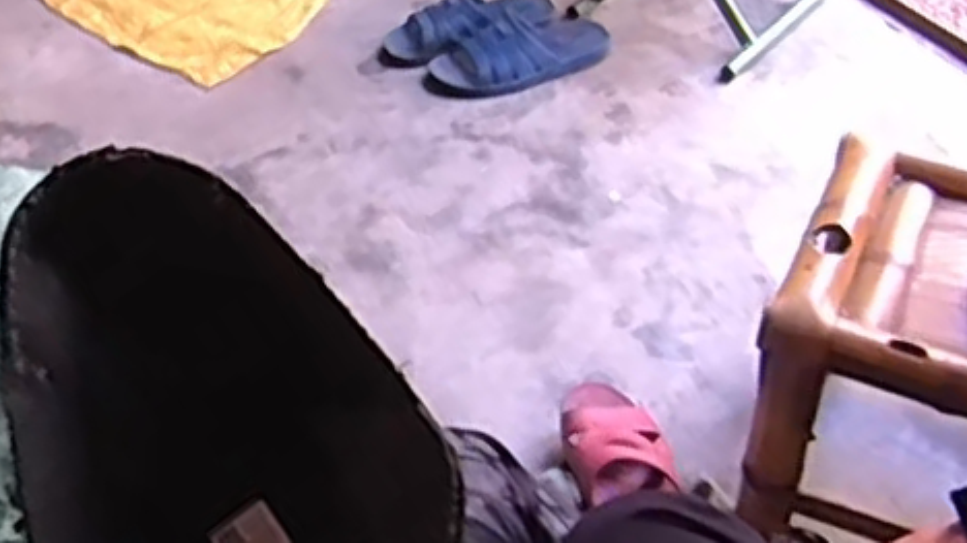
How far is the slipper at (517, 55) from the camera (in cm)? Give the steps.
Edges: (426, 81), (604, 27)
True size across the line of sight: about 24.4 cm
Size in pixels = sqrt((604 - 426)^2 + (81 - 27)^2) = 186 px
Focal length: about 1180 px
Distance from the camera = focal length * true size / size in pixels = 1180 * 24.4 / 186 = 154.8 cm
